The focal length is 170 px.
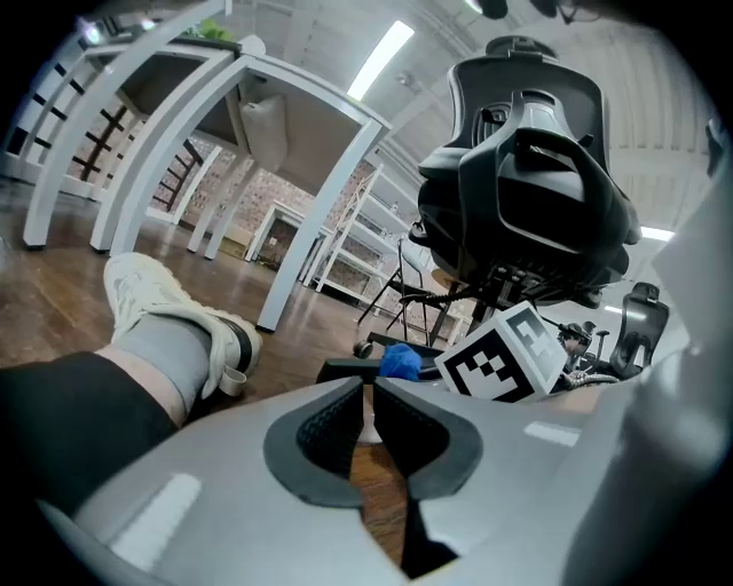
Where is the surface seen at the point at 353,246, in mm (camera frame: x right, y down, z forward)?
(-214, -777, 2842)

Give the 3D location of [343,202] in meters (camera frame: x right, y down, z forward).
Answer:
(-0.381, -1.504, 2.651)

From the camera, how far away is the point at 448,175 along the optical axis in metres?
0.247

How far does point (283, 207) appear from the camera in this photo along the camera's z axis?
1.775 m

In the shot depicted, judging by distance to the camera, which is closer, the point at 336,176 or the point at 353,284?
the point at 336,176

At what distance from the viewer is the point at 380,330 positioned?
142.9 centimetres

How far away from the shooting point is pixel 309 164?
0.756 meters

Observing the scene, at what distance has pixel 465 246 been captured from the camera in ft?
0.868

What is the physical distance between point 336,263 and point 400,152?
87.96 inches

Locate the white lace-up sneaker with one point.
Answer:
(148, 297)

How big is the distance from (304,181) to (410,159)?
2596 mm

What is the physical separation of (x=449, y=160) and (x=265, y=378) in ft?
1.642

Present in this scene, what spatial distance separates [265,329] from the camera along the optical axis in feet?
1.414

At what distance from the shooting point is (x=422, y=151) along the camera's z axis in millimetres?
2477

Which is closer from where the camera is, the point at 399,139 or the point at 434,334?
the point at 434,334

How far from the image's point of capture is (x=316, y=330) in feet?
2.194

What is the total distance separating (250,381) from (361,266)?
2.372m

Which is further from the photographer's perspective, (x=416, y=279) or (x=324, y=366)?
(x=416, y=279)
